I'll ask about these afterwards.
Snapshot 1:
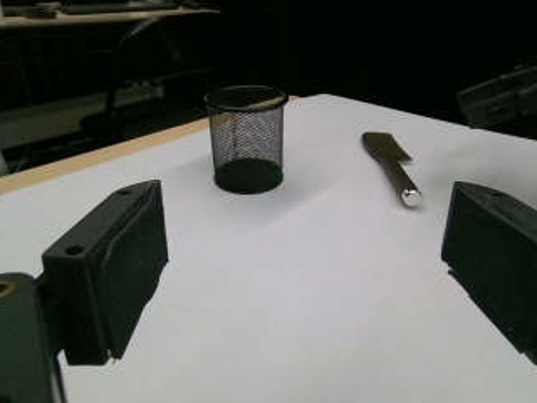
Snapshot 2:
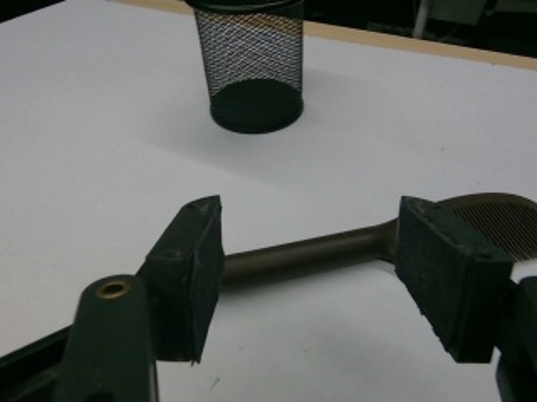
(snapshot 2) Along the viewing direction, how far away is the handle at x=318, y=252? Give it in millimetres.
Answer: 191
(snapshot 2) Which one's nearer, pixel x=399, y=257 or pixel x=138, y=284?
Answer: pixel x=138, y=284
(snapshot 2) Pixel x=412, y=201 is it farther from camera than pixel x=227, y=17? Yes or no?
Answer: No.
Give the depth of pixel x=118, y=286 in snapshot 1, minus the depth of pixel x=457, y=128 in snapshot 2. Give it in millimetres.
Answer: -210
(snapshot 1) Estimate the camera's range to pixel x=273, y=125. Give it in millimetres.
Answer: 379
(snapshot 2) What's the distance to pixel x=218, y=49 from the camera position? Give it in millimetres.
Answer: 253
